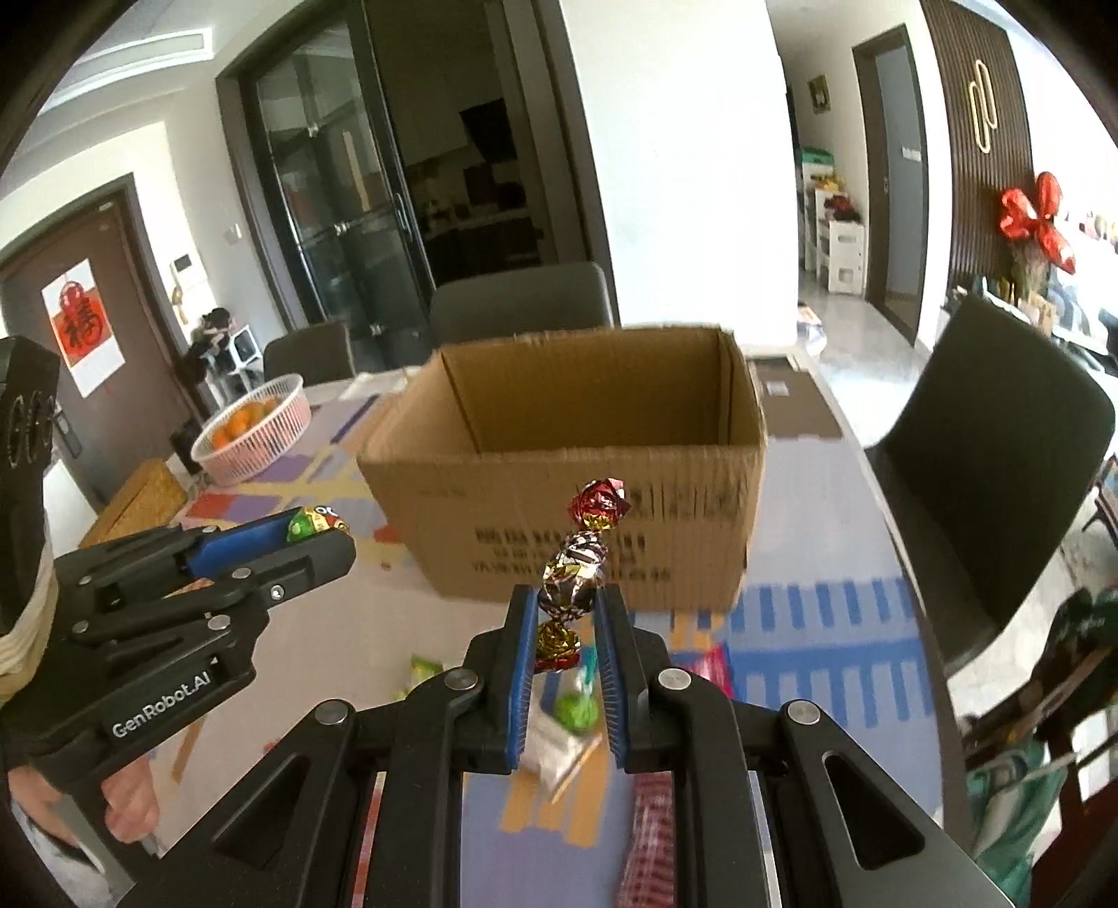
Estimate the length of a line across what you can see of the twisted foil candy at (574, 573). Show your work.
Real size ≈ 6.3 cm
Edges: (543, 670), (605, 479)
Size in pixels = √((605 − 543)² + (670 − 479)²) = 201 px
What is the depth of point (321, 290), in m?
1.661
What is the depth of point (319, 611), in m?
0.346
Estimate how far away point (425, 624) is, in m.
0.321
